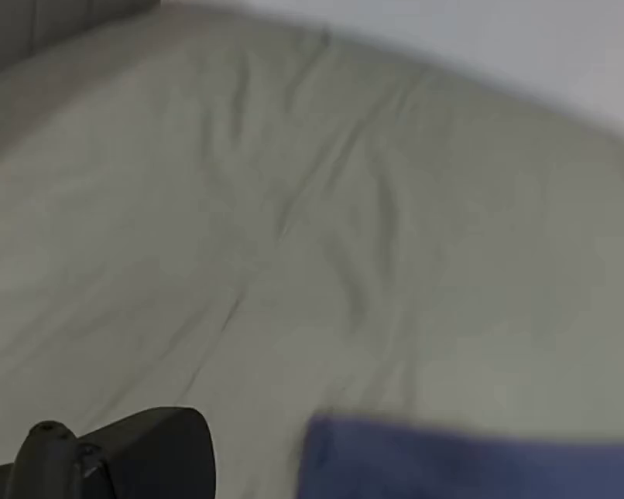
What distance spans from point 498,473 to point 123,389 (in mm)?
255

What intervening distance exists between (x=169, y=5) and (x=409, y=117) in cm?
69.5

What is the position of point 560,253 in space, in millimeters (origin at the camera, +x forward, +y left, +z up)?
(463, -292, -8)

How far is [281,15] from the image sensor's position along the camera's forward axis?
1012 millimetres

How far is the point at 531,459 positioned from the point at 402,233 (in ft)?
0.83

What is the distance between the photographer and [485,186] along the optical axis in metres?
0.55

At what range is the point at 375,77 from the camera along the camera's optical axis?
0.79m

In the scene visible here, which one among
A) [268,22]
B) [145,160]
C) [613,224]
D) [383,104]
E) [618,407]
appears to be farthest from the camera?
[268,22]

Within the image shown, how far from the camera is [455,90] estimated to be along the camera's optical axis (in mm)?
834

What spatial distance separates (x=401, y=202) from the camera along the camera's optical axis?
0.48 m

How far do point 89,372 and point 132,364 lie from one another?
3.1cm

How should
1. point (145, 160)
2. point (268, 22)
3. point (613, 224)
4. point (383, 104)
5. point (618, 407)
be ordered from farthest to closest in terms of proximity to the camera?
point (268, 22) → point (383, 104) → point (613, 224) → point (145, 160) → point (618, 407)

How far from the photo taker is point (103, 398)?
0.872ft

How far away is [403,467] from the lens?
0.26 m

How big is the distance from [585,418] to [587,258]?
242 millimetres

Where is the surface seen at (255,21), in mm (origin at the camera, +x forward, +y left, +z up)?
(933, 155, 516)

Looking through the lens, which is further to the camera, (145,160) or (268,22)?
(268,22)

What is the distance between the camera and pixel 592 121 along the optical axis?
963mm

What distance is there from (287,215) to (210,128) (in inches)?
7.23

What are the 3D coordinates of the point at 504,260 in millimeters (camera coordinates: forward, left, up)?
(434, -202, -14)

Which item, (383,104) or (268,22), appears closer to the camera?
(383,104)

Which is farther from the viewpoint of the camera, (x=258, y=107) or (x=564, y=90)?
(x=564, y=90)

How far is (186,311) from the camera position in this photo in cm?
33.0
